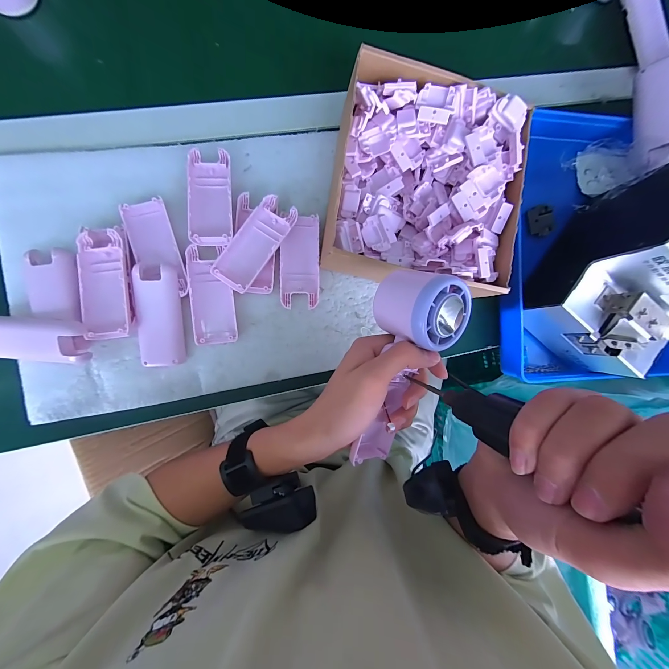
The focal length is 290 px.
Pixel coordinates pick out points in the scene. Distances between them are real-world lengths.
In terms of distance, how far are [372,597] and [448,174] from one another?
383mm

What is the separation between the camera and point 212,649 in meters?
0.151

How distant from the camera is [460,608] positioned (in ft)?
0.672

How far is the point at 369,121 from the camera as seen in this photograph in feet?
0.987

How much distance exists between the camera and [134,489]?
261 mm

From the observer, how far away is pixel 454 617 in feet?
0.649

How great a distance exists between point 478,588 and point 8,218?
1.787 feet

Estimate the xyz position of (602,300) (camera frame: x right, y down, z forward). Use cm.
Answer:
(27.2, -3.4, 29.4)

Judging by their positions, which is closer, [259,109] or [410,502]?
[410,502]

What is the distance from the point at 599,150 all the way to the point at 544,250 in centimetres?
11.9

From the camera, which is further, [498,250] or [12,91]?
[12,91]

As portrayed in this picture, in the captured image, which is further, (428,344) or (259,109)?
(259,109)

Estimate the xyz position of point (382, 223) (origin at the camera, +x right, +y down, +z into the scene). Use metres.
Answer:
(0.051, -0.118, 0.309)

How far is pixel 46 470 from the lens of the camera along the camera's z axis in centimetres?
65.3

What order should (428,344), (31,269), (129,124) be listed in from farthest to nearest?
1. (129,124)
2. (31,269)
3. (428,344)

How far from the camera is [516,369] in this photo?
0.338 metres

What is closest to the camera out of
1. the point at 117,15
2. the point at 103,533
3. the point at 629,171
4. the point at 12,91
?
the point at 103,533

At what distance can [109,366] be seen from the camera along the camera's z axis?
0.305m

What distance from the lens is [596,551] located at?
0.363 ft

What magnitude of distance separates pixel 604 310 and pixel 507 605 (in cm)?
27.8

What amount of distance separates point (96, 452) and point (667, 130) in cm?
82.3

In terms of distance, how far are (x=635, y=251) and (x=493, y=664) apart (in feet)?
1.084

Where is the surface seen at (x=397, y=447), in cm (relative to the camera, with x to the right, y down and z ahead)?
(10.1, 18.2, 46.6)
